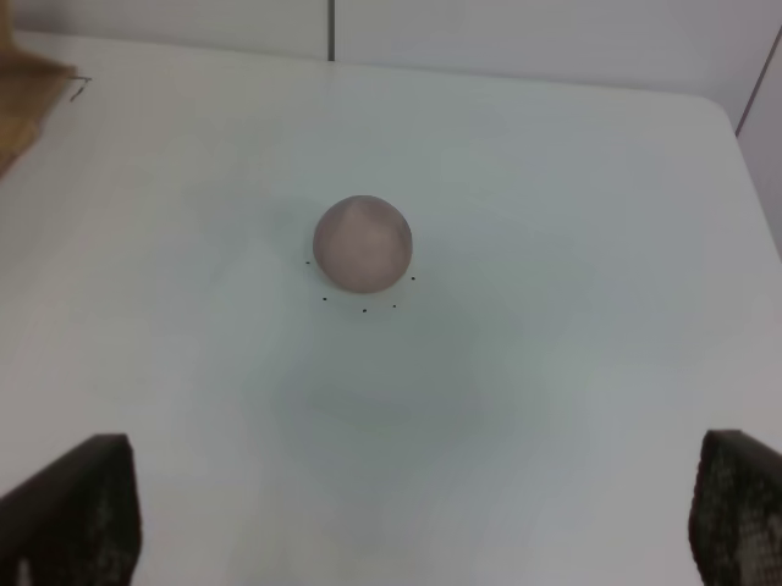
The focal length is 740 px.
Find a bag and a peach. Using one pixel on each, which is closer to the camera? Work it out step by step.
Bag: pixel (25, 103), depth ≈ 59.8 cm
Peach: pixel (363, 244), depth ≈ 47.5 cm
Depths: 47.5 < 59.8
Closer: peach
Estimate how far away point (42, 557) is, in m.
0.088
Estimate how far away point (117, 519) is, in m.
0.107
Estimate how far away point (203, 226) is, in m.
0.556
